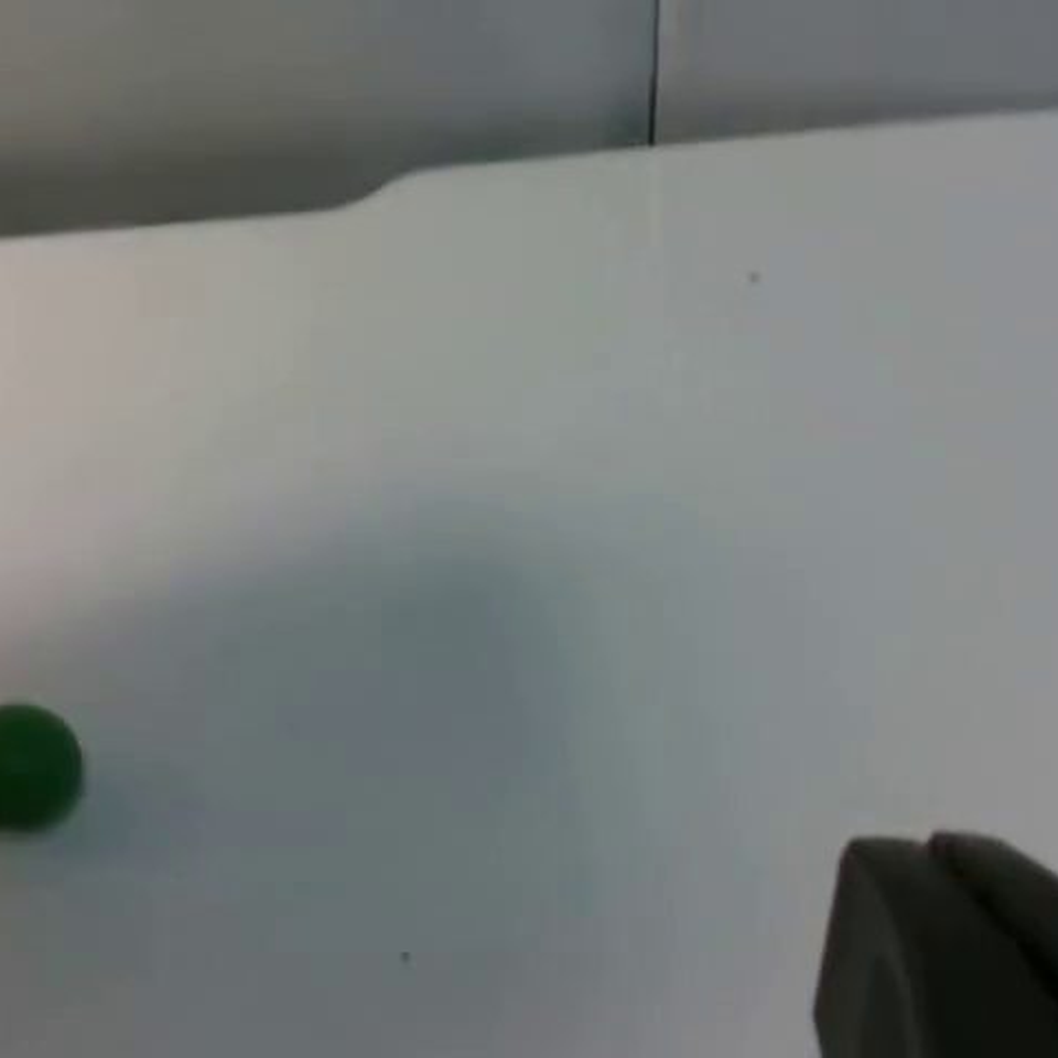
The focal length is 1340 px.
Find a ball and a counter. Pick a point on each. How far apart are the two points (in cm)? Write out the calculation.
Ball: at (12, 763), depth ≈ 45.0 cm
Counter: at (594, 554), depth ≈ 53.0 cm
Offset in the image plane ≈ 21.7 cm
Depth offset = 53.0 - 45.0 = 8.0 cm
Distance = √(offset in the image plane² + depth offset²) = √(21.7² + 8.0²) = 23.1 cm
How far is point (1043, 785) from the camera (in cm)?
44.2
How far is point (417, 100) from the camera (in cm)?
73.8
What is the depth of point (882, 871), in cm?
11.0
